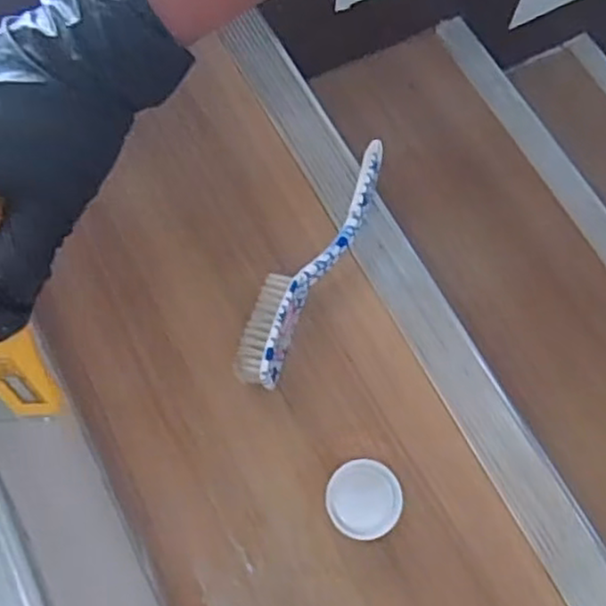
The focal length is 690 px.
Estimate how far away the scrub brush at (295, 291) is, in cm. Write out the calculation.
Edges: (375, 139), (244, 381)
True size parallel to the image plane ≈ 20.1 cm
Size in the image = √((375 - 244)² + (381 - 139)²) = 275 px
Distance from the camera = focal length · true size / size in the image = 690 · 20.1 / 275 = 50.4 cm
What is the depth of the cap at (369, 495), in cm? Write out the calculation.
Edges: (364, 458), (364, 542)
True size parallel to the image plane ≈ 5.6 cm
Size in the image = 542 - 458 = 84 px
Distance from the camera = focal length · true size / size in the image = 690 · 5.6 / 84 = 46.0 cm
